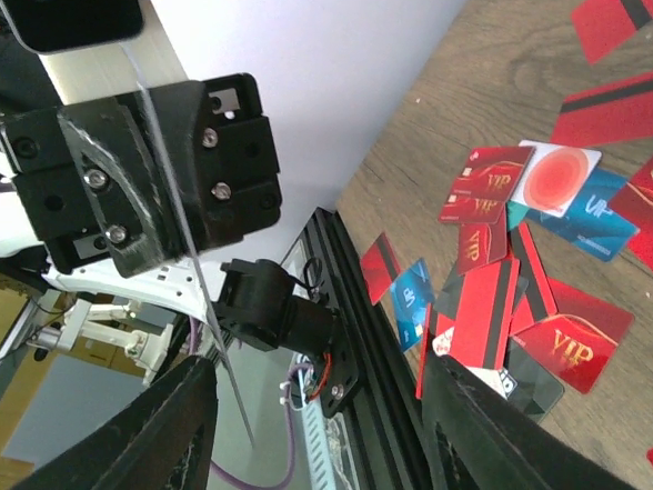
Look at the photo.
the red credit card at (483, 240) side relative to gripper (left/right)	right
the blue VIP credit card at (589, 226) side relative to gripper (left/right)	right
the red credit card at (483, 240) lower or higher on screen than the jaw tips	higher
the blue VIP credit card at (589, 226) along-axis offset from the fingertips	194 millimeters
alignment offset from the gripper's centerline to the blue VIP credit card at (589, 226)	184 millimeters to the right, 54 millimeters down
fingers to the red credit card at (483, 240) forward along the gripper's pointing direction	262 millimeters
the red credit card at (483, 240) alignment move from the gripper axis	143 millimeters to the right, 100 millimeters down
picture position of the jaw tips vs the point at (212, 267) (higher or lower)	lower
